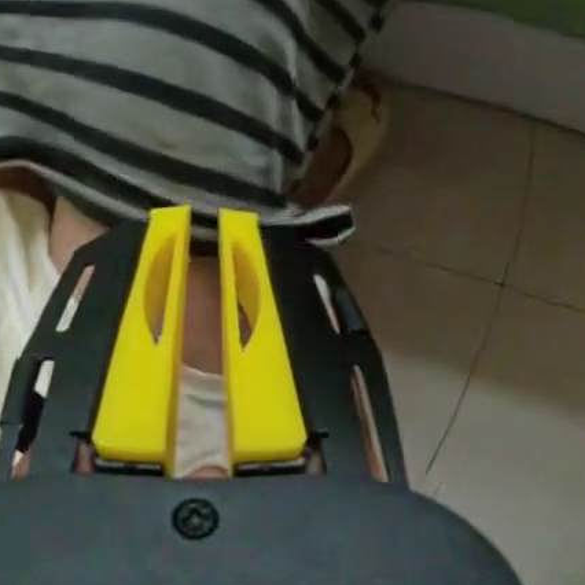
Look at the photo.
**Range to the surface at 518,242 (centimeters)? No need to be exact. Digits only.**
61

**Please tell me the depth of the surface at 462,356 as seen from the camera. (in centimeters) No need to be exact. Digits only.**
65

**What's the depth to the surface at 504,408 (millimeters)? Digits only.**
636

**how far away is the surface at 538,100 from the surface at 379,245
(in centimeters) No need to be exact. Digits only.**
36

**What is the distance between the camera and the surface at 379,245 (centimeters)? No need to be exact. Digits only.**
66

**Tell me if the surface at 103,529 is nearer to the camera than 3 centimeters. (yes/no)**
No

